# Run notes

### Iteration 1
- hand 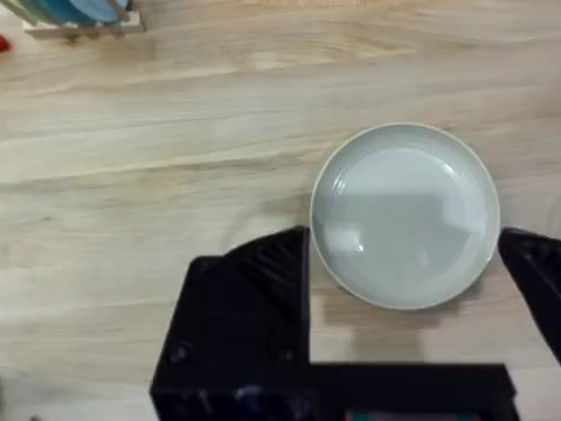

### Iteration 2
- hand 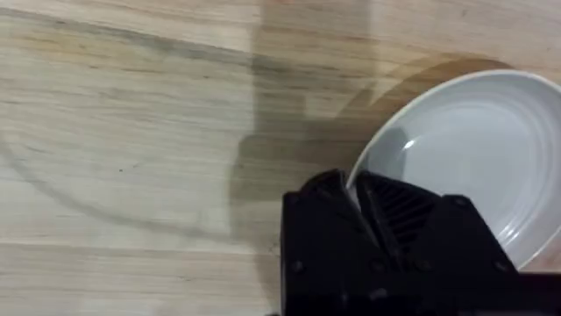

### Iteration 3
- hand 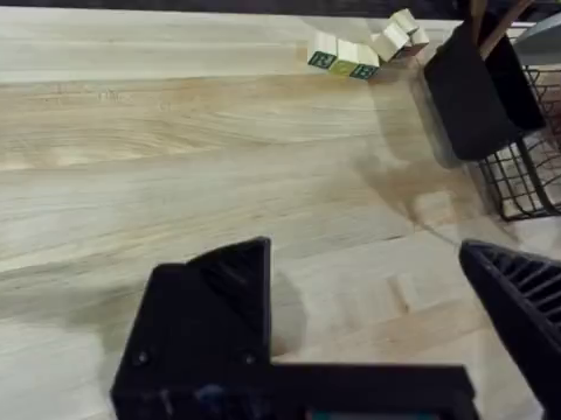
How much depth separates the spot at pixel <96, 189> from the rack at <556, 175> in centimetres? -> About 26.2 cm.
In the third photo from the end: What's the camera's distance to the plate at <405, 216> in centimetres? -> About 41.2 cm.
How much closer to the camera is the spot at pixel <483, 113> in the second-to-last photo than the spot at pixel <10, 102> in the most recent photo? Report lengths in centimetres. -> 20.0 cm.
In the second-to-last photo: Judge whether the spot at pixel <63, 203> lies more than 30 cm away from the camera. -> No.
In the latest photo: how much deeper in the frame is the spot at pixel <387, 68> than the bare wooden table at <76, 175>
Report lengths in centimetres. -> About 19.7 cm.
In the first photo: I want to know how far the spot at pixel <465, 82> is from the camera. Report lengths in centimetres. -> About 41.9 cm.
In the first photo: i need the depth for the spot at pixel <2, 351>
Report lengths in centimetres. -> About 46.6 cm.
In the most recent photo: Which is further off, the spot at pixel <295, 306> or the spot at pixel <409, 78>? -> The spot at pixel <409, 78>.
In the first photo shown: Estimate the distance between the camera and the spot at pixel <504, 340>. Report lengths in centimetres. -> About 38.8 cm.
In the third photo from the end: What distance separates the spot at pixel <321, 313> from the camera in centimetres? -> About 41.7 cm.
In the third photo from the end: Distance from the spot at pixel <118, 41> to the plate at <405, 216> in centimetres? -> About 36.3 cm.
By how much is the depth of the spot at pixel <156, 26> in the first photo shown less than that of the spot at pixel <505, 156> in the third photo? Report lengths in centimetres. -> 16.8 cm.
